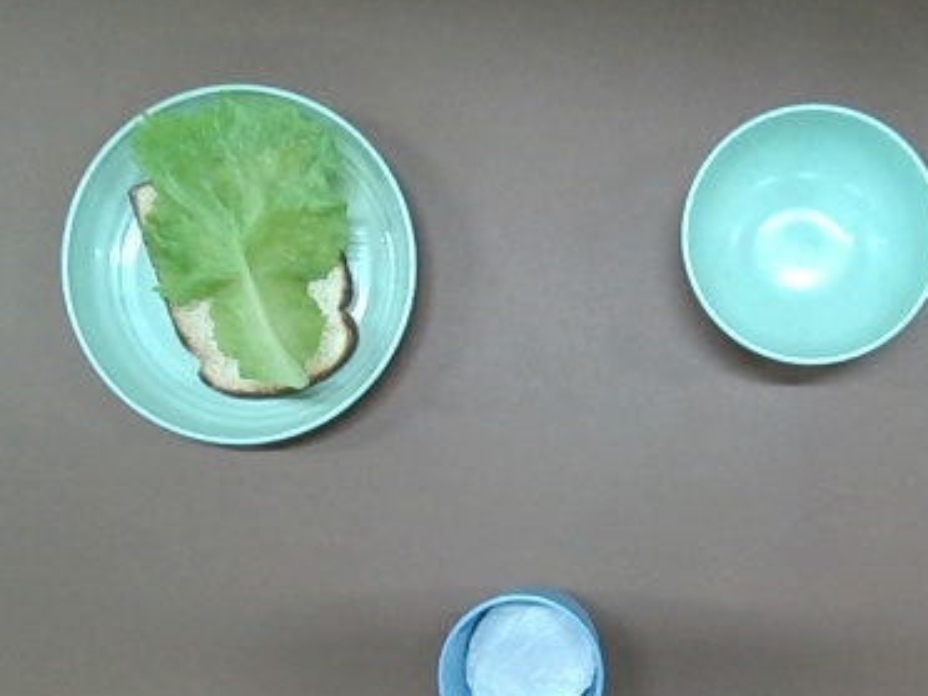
The green bowl at <812, 218> has a width of 13.3 cm.
The 3D distance between the green bowl at <812, 218> and the green plate at <125, 330> comes to 39.1 cm.
